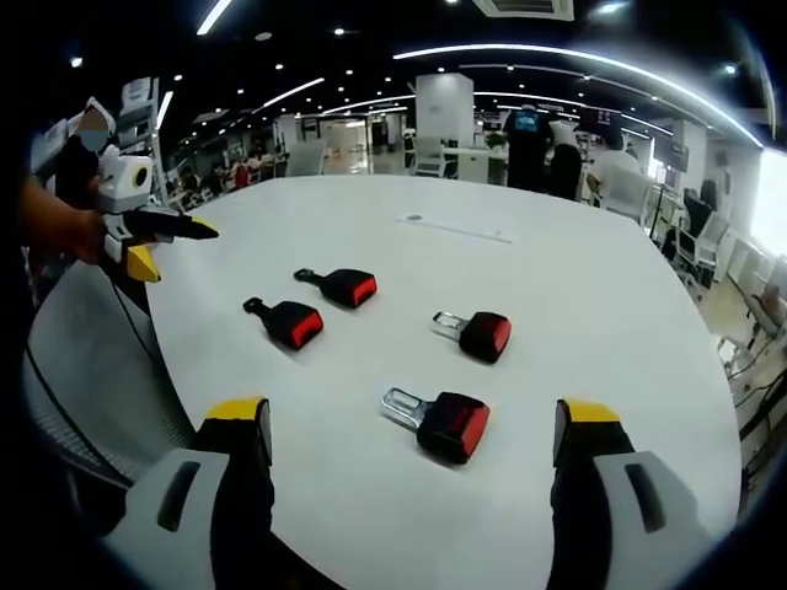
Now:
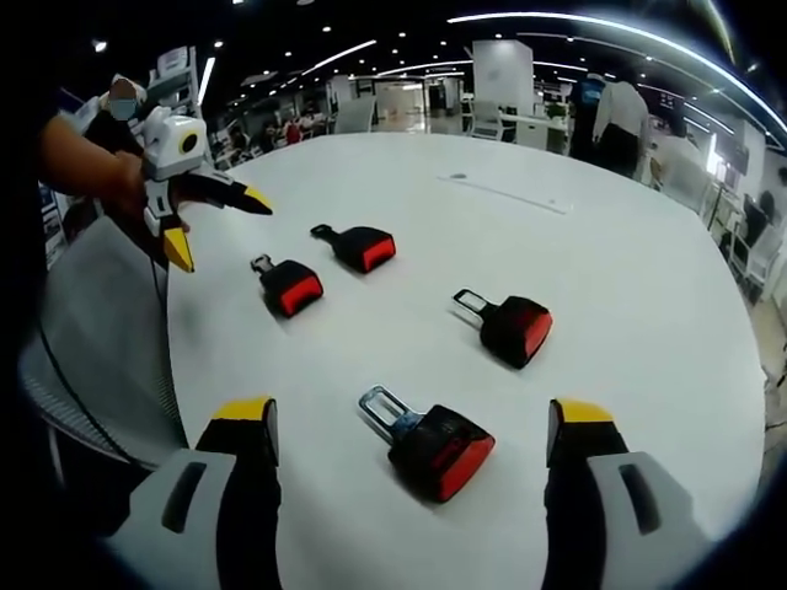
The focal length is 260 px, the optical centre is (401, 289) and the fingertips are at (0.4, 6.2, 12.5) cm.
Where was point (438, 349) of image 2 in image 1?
[428, 358]
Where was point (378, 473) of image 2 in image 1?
[406, 452]
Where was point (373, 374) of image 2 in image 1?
[384, 382]
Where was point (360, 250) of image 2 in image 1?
[350, 288]
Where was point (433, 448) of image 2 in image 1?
[450, 420]
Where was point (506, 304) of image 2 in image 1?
[474, 318]
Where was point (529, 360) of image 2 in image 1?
[499, 356]
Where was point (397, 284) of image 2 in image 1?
[384, 314]
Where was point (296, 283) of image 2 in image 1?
[303, 319]
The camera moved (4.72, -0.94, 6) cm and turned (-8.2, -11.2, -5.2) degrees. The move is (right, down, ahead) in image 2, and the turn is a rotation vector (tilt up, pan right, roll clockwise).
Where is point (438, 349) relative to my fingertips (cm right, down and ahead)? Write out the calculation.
In image 1: (428, 358)
Lens distortion: small
With the camera's turn undone = (428, 358) rotated by (8.2, 11.2, 5.2) degrees = (475, 326)
Disparity in x = 475 - 438 = 37 px
Pixels from centre = 475 - 401 = 74 px
Depth = (focal length * move right - pixels from centre * move ahead) / disparity = (260 * 4.72 - 74 * 6) / 37 = (1227.2 - 444) / 37 = 783.2 / 37 = 21.2 cm
Right of the camera ~ 3.1 cm
Down from the camera ~ 5.1 cm
Offset = (right, down, depth) - fingertips = (3.1, 5.1, 21.2) - (0.4, 6.2, 12.5) = (2.7, -1.1, 8.7) cm
Is that point where the fingertips would close? no
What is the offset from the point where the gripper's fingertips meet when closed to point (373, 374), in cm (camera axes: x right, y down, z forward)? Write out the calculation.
In image 1: (384, 382)
Lens distortion: small
With the camera's turn undone = (384, 382) rotated by (8.2, 11.2, 5.2) degrees = (428, 342)
Disparity in x = 428 - 373 = 55 px
Pixels from centre = 428 - 401 = 27 px
Depth = (focal length * move right - pixels from centre * move ahead) / disparity = (260 * 4.72 - 27 * 6) / 55 = (1227.2 - 162) / 55 = 1065.2 / 55 = 19.4 cm
Right of the camera ~ -2.2 cm
Down from the camera ~ 6.7 cm
Offset = (right, down, depth) - fingertips = (-2.2, 6.7, 19.4) - (0.4, 6.2, 12.5) = (-2.6, 0.5, 6.9) cm
Is that point where the fingertips would close? no
